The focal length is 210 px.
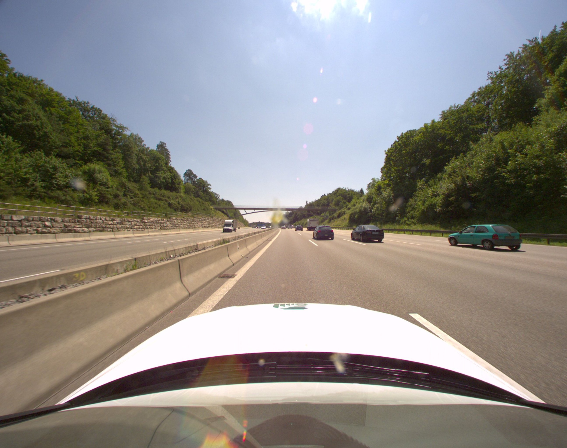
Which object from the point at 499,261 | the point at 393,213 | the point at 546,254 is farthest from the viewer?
the point at 393,213

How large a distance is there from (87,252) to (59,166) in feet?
94.9

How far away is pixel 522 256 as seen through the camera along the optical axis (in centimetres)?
940

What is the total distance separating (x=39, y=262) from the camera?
31.0ft

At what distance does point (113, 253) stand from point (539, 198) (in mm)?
34381

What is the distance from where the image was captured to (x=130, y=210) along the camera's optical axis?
1612 inches

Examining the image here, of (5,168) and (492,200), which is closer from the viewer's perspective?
(492,200)

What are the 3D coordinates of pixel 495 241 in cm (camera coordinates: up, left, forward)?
(-100, -1118, 1138)

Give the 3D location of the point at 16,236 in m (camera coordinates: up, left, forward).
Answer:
(-1.18, 23.06, 18.04)

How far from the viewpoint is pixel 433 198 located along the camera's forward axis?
34.2 m

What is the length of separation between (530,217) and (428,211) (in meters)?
14.9

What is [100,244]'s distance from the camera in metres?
18.6

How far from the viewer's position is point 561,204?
17732 millimetres

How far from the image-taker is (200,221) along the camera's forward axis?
226ft

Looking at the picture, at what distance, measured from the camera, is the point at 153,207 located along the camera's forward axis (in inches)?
1971

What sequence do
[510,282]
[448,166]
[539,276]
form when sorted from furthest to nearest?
[448,166]
[539,276]
[510,282]

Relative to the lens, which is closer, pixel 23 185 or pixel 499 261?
pixel 499 261

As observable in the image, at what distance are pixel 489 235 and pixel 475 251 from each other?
1721 mm

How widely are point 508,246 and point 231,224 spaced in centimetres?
4878

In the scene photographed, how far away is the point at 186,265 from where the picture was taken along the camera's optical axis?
16.0 ft

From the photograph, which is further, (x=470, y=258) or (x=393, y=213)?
(x=393, y=213)

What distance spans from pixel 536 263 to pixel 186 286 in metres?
11.7

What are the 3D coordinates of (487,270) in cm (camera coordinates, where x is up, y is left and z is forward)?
(-147, -624, 660)
